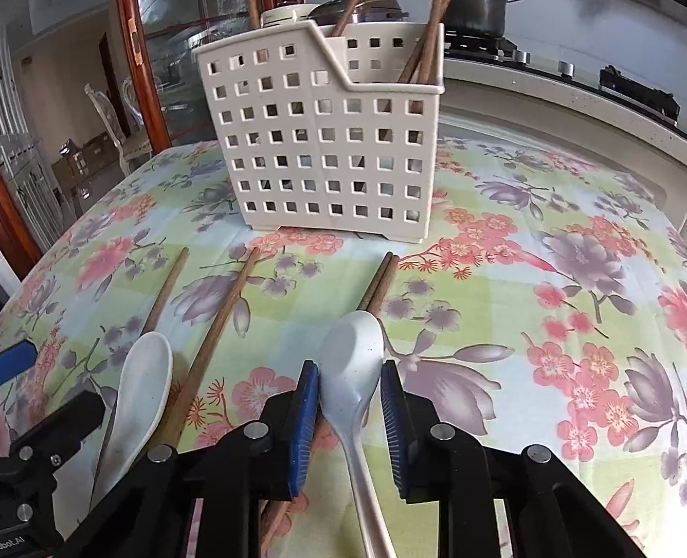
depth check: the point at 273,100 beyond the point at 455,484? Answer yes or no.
Yes
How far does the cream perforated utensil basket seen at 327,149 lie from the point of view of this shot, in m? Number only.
0.182
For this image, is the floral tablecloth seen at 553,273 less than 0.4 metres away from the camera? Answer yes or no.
Yes
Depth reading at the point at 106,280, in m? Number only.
0.227
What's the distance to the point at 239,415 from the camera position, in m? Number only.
0.137
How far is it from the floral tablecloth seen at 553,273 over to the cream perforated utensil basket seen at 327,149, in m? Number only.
0.172
